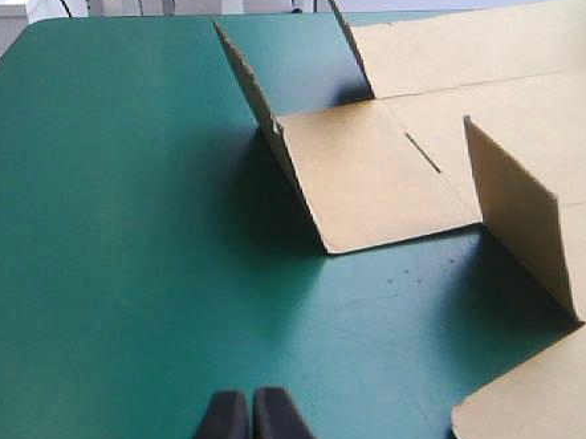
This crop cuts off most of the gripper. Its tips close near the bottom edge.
Prompt: Still short of the box located at x=382, y=179 after the jaws advance 200mm straight ahead?
1) Yes 2) No
Response: 1) Yes

Prompt: From the wrist camera, does the box located at x=382, y=179 show up left or right of the gripper?
1) left 2) right
Response: 2) right

